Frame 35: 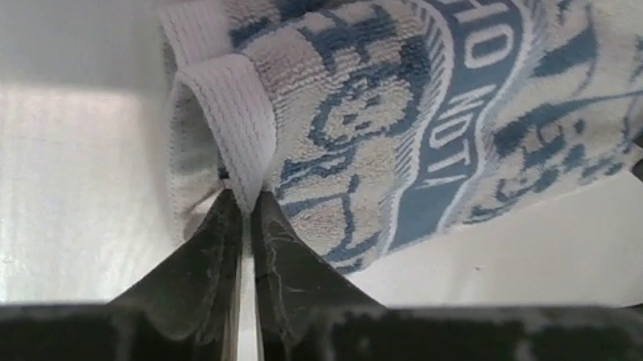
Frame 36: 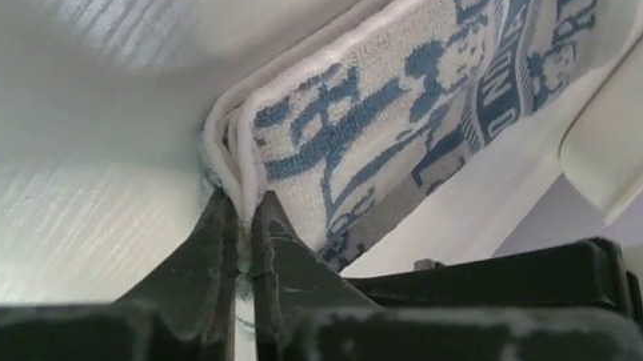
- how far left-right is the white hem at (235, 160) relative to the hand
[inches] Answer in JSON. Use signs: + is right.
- {"right_in": -0.1}
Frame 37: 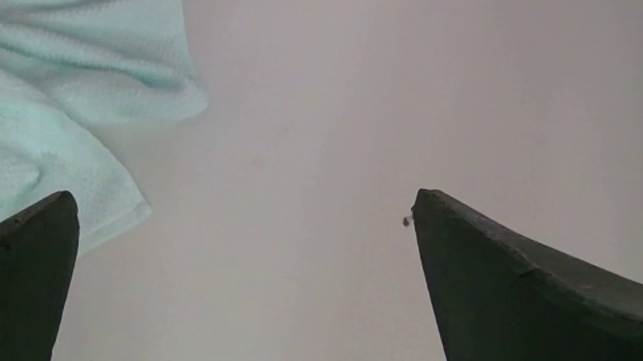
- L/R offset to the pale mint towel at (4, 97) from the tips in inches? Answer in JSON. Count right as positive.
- {"right_in": -6.0}
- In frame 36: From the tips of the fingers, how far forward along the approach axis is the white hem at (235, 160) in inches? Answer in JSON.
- {"answer_in": 0.2}
